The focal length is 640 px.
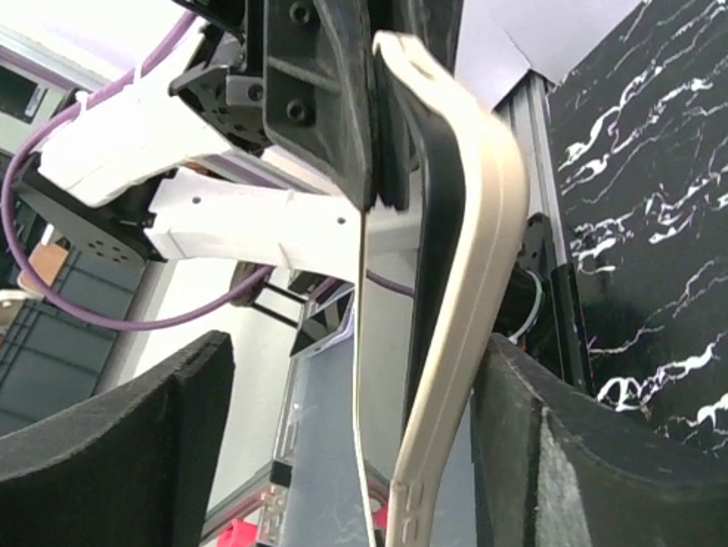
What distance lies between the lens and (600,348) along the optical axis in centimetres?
45.0

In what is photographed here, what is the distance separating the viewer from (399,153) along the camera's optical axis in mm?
150

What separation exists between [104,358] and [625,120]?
7.041 ft

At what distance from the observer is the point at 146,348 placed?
7.783 ft

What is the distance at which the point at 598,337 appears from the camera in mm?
455

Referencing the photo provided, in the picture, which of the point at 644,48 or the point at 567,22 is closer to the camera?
the point at 644,48

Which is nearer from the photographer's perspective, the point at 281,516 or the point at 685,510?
the point at 685,510

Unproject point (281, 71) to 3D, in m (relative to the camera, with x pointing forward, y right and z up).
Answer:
(0.203, -0.026, 0.064)

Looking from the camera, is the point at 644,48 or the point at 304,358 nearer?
the point at 644,48

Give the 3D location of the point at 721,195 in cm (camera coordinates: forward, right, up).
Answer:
(41.0, 23.4, 5.1)

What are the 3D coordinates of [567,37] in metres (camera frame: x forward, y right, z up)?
(0.671, 0.217, 0.251)

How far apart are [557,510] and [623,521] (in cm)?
2.6

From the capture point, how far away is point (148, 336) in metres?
2.40

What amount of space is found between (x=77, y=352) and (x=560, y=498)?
2.42 meters

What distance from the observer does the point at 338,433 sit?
2.521ft

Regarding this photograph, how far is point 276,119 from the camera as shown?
0.682 ft

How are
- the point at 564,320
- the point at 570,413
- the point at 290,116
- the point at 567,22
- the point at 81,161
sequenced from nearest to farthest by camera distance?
the point at 570,413 → the point at 290,116 → the point at 81,161 → the point at 564,320 → the point at 567,22

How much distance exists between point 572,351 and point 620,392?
0.06m

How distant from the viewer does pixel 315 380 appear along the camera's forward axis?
3.000ft

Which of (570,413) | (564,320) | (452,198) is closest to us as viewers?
(570,413)

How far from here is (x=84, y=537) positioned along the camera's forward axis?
0.277 feet

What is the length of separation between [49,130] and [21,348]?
6.529 feet

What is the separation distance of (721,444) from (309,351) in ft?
2.18
